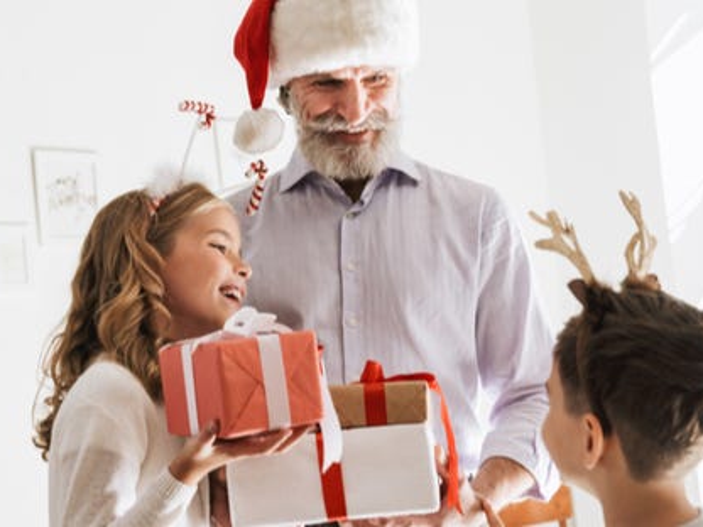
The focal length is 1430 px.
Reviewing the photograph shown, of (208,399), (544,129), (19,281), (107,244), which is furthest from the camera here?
(544,129)

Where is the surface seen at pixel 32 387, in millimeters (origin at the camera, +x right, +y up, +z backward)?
(-796, -310, -3553)

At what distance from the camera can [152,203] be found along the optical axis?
2032 mm

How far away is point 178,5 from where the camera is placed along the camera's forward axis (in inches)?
159

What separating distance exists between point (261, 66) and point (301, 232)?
29 centimetres

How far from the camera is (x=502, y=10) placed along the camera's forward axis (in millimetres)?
5258

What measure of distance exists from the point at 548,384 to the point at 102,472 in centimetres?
68

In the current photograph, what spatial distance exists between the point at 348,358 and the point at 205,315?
0.34 m

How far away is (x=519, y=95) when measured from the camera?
209 inches

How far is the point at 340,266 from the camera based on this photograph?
2272 mm

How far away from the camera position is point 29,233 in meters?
3.57

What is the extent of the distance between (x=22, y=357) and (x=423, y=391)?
1.93 metres

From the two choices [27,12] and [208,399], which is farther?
[27,12]

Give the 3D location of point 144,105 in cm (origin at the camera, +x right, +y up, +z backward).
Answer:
(-56, 43, -388)

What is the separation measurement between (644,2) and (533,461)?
3.23m

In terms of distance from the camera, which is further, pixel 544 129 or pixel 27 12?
pixel 544 129

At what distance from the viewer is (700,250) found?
5132mm

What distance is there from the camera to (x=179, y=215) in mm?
2007

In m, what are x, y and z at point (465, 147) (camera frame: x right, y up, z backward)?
(0.40, 0.40, -5.00)

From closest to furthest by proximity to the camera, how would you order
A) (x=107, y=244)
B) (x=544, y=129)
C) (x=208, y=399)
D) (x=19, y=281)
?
(x=208, y=399) → (x=107, y=244) → (x=19, y=281) → (x=544, y=129)

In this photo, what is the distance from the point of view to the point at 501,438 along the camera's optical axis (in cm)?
220

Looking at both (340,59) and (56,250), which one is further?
(56,250)

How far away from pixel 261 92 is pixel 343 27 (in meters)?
0.20
